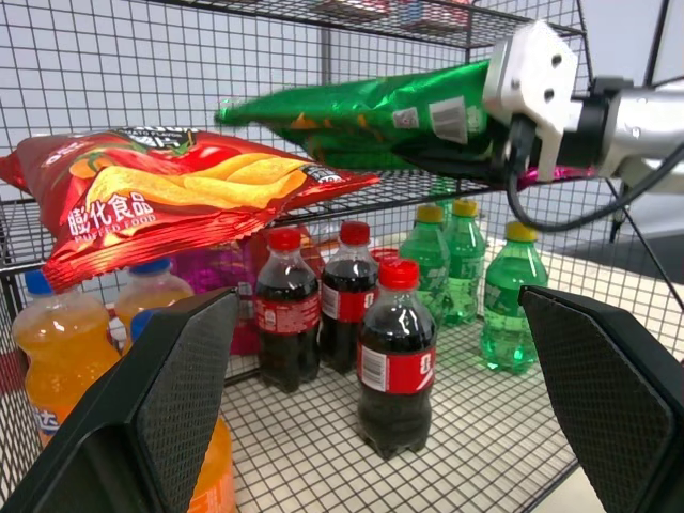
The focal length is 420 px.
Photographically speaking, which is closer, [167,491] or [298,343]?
[167,491]

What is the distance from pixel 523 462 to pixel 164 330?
0.344m

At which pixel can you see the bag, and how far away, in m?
(363,111), 0.273 m

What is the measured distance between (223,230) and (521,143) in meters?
0.161

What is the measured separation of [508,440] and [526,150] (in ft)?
0.824

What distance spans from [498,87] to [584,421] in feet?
0.606

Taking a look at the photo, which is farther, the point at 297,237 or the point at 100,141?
the point at 297,237

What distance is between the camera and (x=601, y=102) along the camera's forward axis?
23.7 cm

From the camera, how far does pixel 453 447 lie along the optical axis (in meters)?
0.345

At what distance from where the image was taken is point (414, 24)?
0.431 metres

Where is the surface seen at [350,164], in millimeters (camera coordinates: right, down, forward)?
(7, -76, 331)

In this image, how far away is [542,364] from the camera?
0.095m

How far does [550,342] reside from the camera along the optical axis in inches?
3.54

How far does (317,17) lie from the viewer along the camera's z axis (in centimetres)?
38.7

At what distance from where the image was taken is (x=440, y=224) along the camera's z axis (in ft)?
1.536

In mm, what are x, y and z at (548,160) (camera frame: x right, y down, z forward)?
(123, -59, 245)

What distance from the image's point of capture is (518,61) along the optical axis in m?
0.207

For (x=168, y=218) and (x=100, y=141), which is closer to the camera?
(x=168, y=218)
